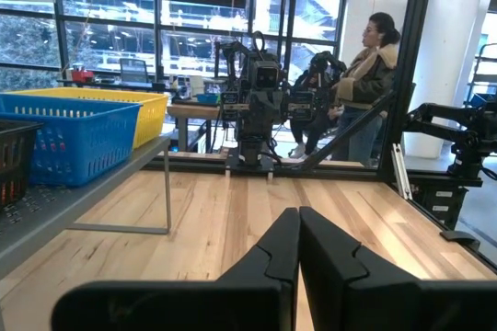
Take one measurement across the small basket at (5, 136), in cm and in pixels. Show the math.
Actual size ~ 5.5 cm
Opposite edges: (9, 120), (9, 203)
Size in the image = 203 - 120 = 83 px
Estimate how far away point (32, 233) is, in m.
0.171
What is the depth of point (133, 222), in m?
0.494
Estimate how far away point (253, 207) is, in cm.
59.0
